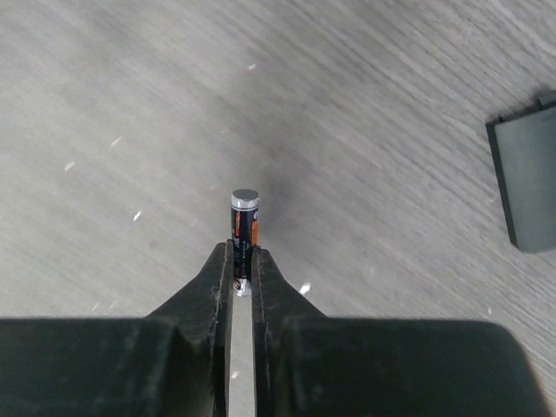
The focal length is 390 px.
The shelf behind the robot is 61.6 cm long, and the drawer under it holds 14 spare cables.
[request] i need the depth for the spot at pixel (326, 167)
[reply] Roughly 155 millimeters
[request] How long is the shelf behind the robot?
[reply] The shelf behind the robot is 61.6 cm long.
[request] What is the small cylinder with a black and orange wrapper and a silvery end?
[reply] It looks like a battery
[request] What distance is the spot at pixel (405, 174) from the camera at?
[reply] Roughly 155 millimeters
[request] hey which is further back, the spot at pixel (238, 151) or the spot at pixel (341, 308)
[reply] The spot at pixel (341, 308)
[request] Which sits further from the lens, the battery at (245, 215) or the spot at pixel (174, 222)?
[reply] The spot at pixel (174, 222)
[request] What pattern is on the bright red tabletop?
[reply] It's grey, not red, with a wood-grain pattern
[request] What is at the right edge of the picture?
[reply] A dark grey, box-like object
